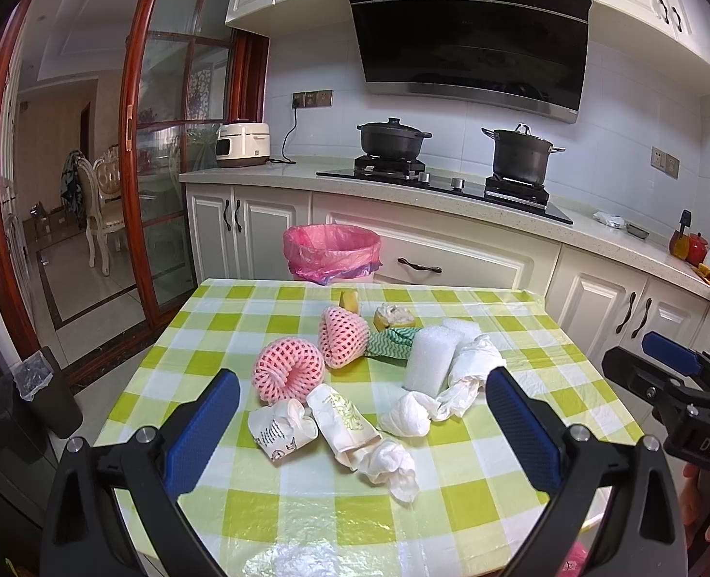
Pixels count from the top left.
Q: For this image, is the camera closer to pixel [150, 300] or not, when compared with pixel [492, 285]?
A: no
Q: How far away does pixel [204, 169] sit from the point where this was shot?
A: about 145.8 centimetres
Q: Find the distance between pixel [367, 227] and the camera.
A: about 86.5 centimetres
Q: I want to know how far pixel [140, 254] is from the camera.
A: about 118.4 centimetres
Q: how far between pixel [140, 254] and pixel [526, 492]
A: about 161.9 centimetres
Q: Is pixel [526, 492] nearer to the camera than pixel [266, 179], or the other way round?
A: pixel [526, 492]
